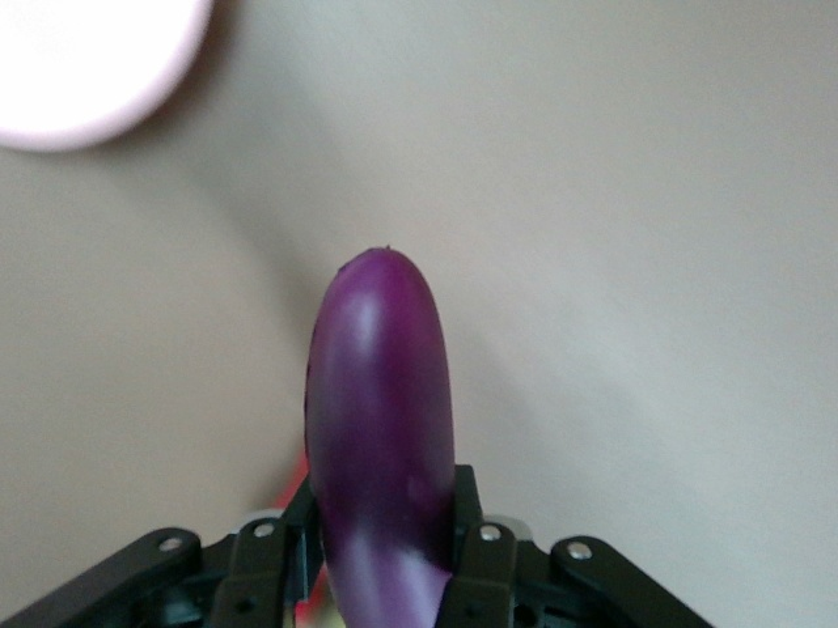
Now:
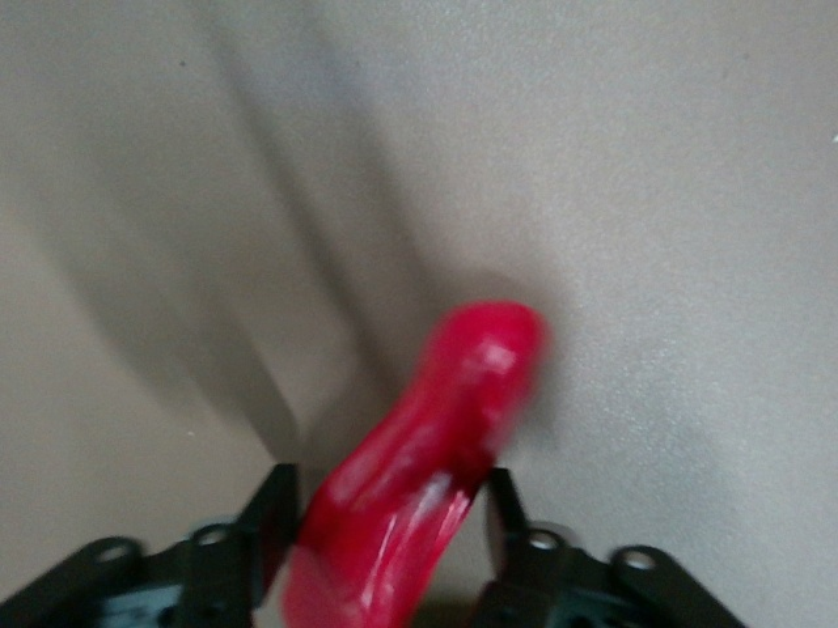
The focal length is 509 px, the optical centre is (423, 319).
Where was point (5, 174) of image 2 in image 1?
[98, 434]
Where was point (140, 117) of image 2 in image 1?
[152, 400]
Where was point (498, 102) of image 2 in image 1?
[293, 366]
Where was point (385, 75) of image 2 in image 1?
[247, 365]
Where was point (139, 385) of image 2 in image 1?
[175, 509]
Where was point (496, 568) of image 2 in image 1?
on the gripper
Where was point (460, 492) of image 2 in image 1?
moved
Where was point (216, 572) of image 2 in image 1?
on the gripper
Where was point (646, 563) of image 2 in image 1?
on the gripper
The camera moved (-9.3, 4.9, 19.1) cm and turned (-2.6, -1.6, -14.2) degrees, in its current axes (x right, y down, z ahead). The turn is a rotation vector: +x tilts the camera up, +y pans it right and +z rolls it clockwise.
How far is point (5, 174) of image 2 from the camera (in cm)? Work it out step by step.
Match in image 1: (98, 434)
Lens distortion: small
Corrected for the turn = (98, 434) rotated by (2.6, 1.6, 14.2) degrees = (104, 329)
Parallax in y = 329 - 174 = 155 px
Pixels from centre = 329 - 319 = 10 px
Depth = (focal length * move down - pixels from centre * move ahead) / parallax = (509 * 4.9 - 10 * 19.1) / 155 = (2494.1 - 191) / 155 = 2303.1 / 155 = 14.9 cm
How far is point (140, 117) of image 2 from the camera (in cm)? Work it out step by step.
Match in image 1: (152, 400)
Lens distortion: small
Corrected for the turn = (152, 400) rotated by (2.6, 1.6, 14.2) degrees = (162, 310)
Parallax in y = 310 - 117 = 193 px
Pixels from centre = 310 - 319 = -9 px
Depth = (focal length * move down - pixels from centre * move ahead) / parallax = (509 * 4.9 - (-9) * 19.1) / 193 = (2494.1 - (-171.9)) / 193 = 2666 / 193 = 13.8 cm
